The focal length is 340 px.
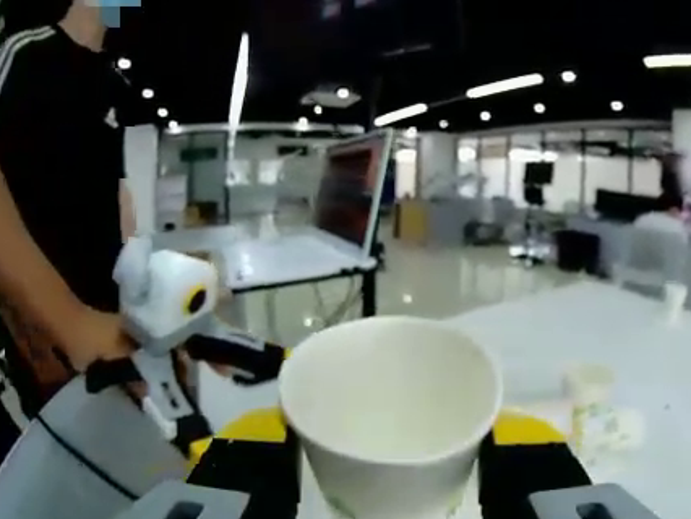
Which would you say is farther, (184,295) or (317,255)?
(317,255)

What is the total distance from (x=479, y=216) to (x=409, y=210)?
3.875 ft

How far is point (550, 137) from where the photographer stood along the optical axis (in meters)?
4.620

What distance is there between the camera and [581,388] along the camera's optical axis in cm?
31.4

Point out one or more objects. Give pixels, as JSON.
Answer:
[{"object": "black shirt", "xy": [44, 143]}]

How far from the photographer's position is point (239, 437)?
0.082 m

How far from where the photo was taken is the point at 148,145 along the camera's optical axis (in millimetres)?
5500

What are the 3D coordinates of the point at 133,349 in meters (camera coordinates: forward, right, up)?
(0.225, -0.167, -0.069)

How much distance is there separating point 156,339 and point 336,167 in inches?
25.51

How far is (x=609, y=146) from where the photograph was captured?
3958 millimetres

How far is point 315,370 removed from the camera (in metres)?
0.104

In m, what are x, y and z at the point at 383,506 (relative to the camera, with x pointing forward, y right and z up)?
(0.079, 0.009, -0.070)

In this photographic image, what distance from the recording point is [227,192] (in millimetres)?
6052

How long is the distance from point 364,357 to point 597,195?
18.122 ft

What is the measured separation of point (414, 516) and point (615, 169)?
578.2cm

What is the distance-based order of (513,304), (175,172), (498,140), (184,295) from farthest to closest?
(175,172) → (498,140) → (513,304) → (184,295)

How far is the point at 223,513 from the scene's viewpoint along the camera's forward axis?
51mm

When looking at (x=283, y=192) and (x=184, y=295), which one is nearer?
(x=184, y=295)
